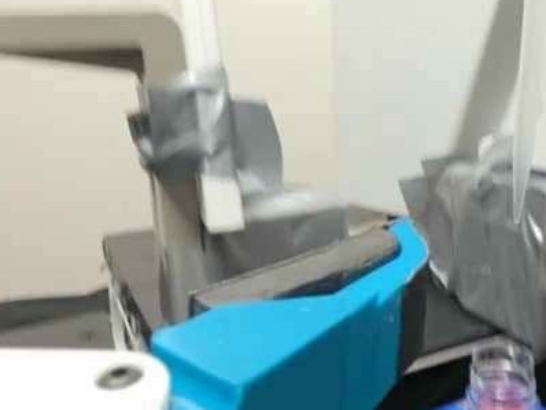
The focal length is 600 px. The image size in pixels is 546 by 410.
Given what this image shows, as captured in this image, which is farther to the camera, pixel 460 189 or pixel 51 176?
pixel 51 176

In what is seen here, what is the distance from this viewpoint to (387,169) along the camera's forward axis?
0.643 metres

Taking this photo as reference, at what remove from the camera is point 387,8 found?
0.619 m

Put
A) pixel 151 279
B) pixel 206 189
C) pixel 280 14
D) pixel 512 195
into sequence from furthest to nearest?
pixel 280 14
pixel 151 279
pixel 512 195
pixel 206 189

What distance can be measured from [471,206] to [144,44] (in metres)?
0.270

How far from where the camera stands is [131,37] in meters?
0.332

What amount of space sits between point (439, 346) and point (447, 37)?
0.295 meters

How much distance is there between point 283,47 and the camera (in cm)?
96.1

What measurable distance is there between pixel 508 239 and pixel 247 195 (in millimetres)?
199

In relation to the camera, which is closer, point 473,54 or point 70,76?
point 473,54

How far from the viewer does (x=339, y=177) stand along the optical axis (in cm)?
72.2

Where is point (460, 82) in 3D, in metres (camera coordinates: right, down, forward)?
(0.177, -0.116, 0.547)

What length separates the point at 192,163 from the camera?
337mm

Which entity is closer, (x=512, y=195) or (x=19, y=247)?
(x=512, y=195)

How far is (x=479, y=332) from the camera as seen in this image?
1.450 feet

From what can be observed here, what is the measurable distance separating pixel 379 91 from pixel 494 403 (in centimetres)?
39.3

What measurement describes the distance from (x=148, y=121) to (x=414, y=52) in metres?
0.342

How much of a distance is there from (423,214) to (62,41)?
0.347 meters

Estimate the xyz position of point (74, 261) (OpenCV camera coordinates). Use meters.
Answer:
(-0.313, 0.087, 1.014)

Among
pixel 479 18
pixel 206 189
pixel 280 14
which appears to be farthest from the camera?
pixel 280 14

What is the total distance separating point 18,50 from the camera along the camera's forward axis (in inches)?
12.59

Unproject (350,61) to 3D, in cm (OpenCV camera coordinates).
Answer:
(9.0, -16.8, 68.2)

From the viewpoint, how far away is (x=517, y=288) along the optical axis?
16.52 inches
